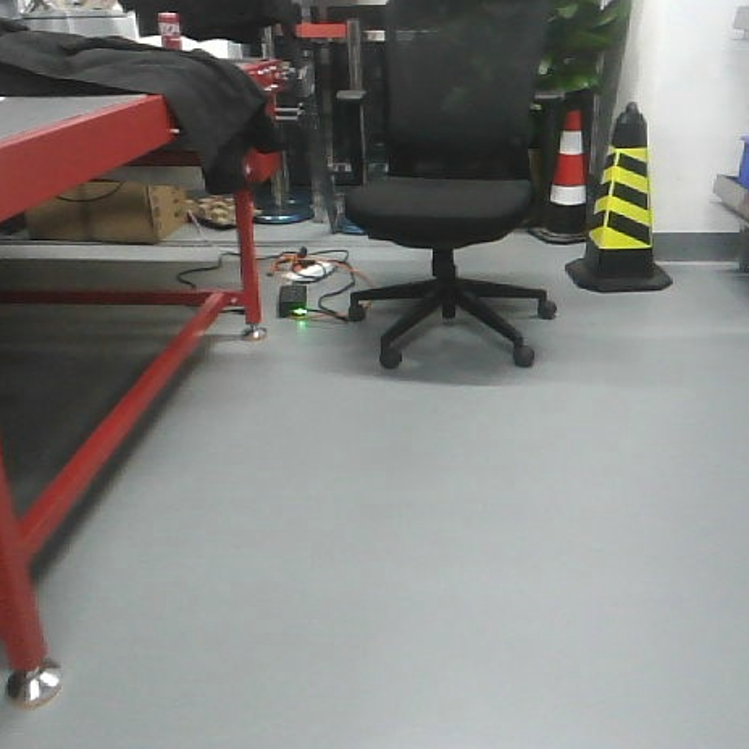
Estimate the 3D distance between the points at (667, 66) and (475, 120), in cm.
86.8
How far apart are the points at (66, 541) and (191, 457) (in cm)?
34.6
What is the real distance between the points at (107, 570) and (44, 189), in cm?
71.3
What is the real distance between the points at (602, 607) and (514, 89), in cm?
156.6
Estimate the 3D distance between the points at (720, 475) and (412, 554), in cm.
69.6
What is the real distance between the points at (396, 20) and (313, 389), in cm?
121.0
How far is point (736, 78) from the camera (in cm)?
275.8
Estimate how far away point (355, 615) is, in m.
1.364
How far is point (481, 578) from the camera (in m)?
1.436
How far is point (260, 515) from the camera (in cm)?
162.0
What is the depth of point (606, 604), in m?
1.379
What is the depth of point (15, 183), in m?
1.123
